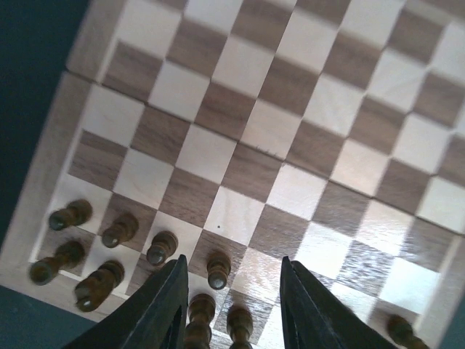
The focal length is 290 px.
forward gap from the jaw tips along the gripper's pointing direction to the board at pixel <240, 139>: 9.7 centimeters
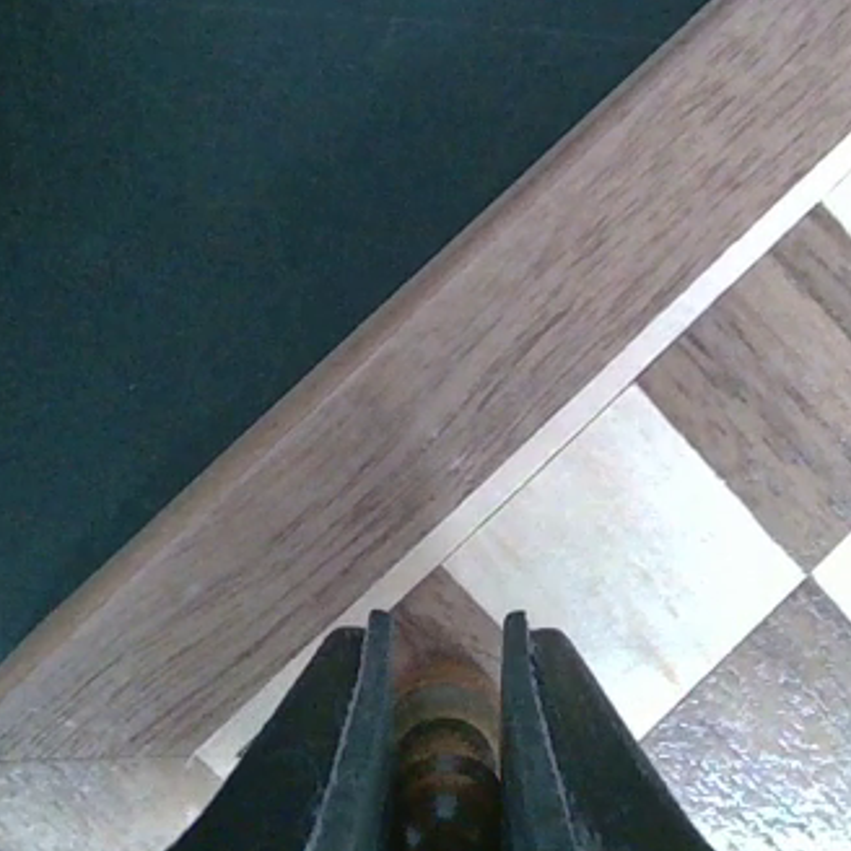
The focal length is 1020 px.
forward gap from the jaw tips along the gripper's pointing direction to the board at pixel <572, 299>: 3.1 centimeters
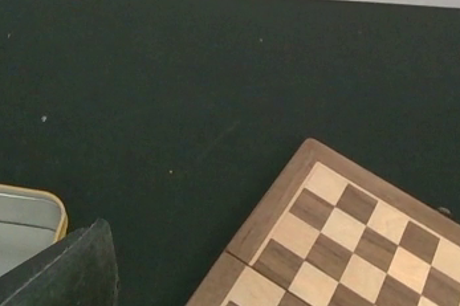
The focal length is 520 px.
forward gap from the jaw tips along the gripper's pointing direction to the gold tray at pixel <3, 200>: 20.9 centimeters
